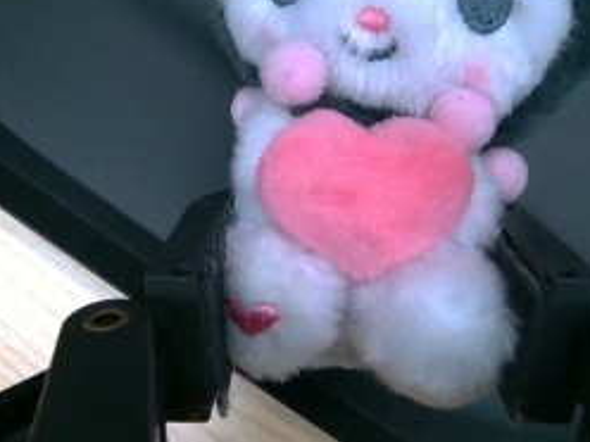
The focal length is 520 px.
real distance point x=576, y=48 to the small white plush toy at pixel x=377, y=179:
34 mm
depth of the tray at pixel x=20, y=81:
150 mm
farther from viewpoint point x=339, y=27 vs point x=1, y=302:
Point x=1, y=302
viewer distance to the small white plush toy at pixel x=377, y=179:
63 mm
